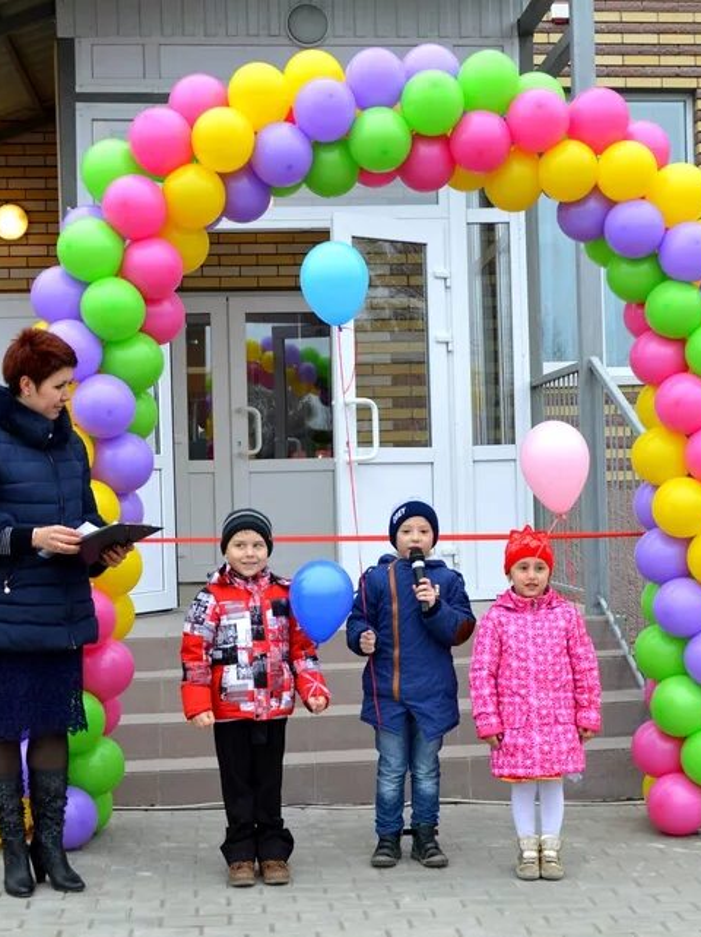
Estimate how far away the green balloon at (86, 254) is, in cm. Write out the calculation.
Endpoints: (56, 249), (124, 249)
Real size ~ 25.6 cm
Size in pixels = 124 - 56 = 68 px
Focal length ~ 1500 px
Distance = focal length * real size / size in pixels = 1500 * 25.6 / 68 = 564.7 cm
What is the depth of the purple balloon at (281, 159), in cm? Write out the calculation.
Endpoints: (281, 121), (281, 188)
Real size ~ 25.2 cm
Size in pixels = 188 - 121 = 67 px
Distance = focal length * real size / size in pixels = 1500 * 25.2 / 67 = 564.2 cm
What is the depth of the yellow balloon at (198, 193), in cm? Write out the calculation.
Endpoints: (194, 163), (194, 231)
Real size ~ 25.6 cm
Size in pixels = 231 - 163 = 68 px
Distance = focal length * real size / size in pixels = 1500 * 25.6 / 68 = 564.7 cm
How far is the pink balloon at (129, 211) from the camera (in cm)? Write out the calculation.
Endpoints: (100, 206), (167, 206)
Real size ~ 25.0 cm
Size in pixels = 167 - 100 = 67 px
Distance = focal length * real size / size in pixels = 1500 * 25.0 / 67 = 559.7 cm
